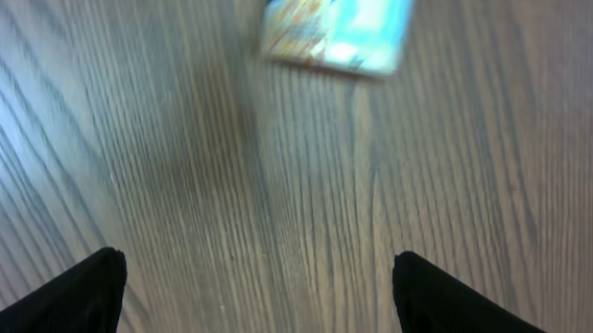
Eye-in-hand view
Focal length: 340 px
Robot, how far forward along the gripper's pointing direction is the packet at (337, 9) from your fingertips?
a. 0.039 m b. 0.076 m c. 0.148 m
b

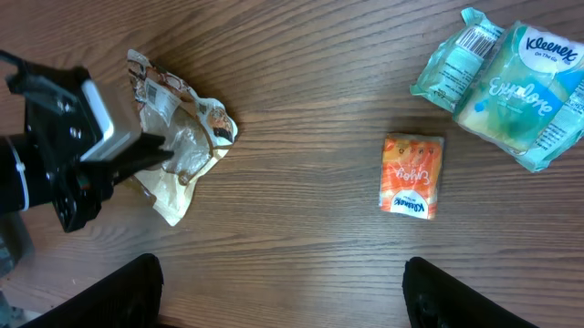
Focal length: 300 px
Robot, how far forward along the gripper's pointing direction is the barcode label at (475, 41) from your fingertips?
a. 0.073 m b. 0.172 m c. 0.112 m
b

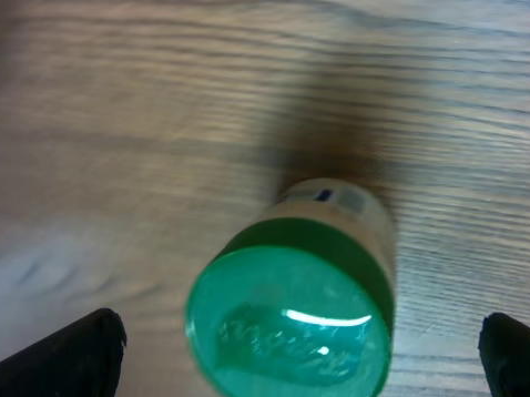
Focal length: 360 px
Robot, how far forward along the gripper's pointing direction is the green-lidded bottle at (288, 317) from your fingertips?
0.007 m

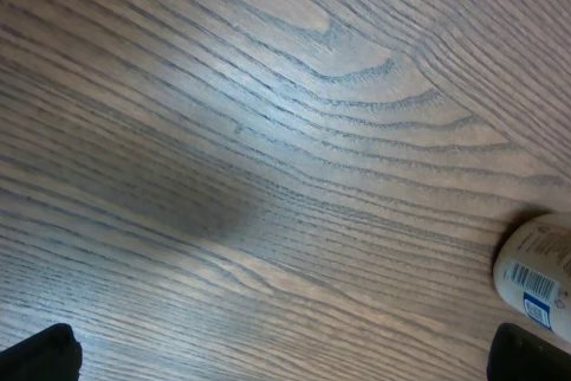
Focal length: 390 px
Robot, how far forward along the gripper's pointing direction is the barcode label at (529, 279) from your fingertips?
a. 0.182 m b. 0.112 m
b

